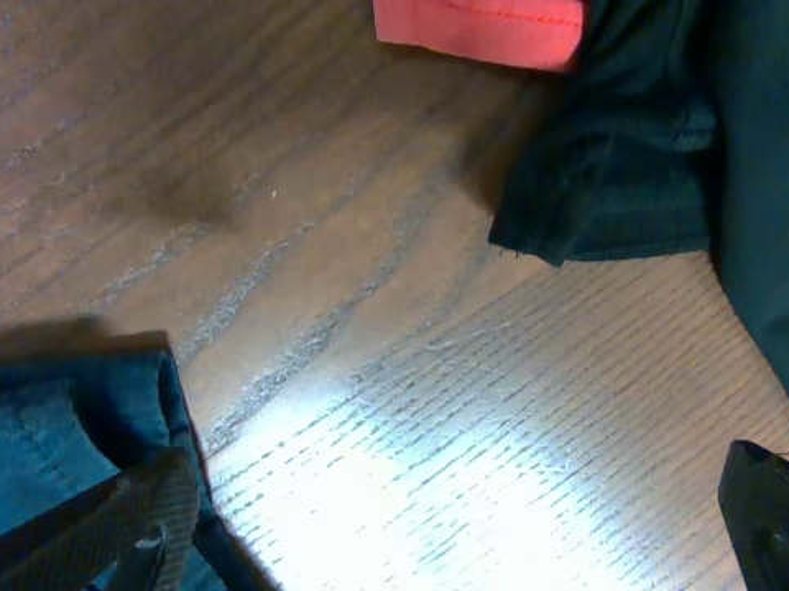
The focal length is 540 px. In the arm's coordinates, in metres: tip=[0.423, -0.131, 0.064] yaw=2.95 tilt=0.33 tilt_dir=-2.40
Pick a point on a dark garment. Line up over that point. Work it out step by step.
Dark garment: pixel (43, 426)
Going straight down, the gripper lands at: (406, 363)
Offset right in the picture ≈ -0.101 m
Offset up in the picture ≈ -0.010 m
Picture right, in the arm's axes = (cos(yaw), sin(yaw)) = (cos(2.95), sin(2.95)) = (-0.982, 0.190)
Picture up, in the arm's axes = (-sin(yaw), cos(yaw)) = (-0.190, -0.982)
Move = offset right × picture right + offset up × picture up = -0.101 × (-0.982, 0.190) + (-0.010) × (-0.190, -0.982) = (0.101, -0.009) m
Goal = tip + move = (0.423, -0.131) + (0.101, -0.009) = (0.524, -0.140) m
Distance to move = √(0.101² + (-0.009)²) = 0.101 m
Lined up already (within 0.02 m)? 0.101 ≥ 0.02, so no
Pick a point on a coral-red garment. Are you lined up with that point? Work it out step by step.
Coral-red garment: pixel (521, 33)
Going straight down, the gripper lands at: (406, 363)
Offset right in the picture ≈ 0.029 m
Offset up in the picture ≈ 0.094 m
Picture right, in the arm's axes = (cos(yaw), sin(yaw)) = (cos(2.95), sin(2.95)) = (-0.982, 0.190)
Picture up, in the arm's axes = (-sin(yaw), cos(yaw)) = (-0.190, -0.982)
Move = offset right × picture right + offset up × picture up = 0.029 × (-0.982, 0.190) + 0.094 × (-0.190, -0.982) = (-0.046, -0.087) m
Goal = tip + move = (0.423, -0.131) + (-0.046, -0.087) = (0.377, -0.218) m
Distance to move = √((-0.046)² + (-0.087)²) = 0.098 m
Lined up (within 0.02 m)? 0.098 ≥ 0.02, so no
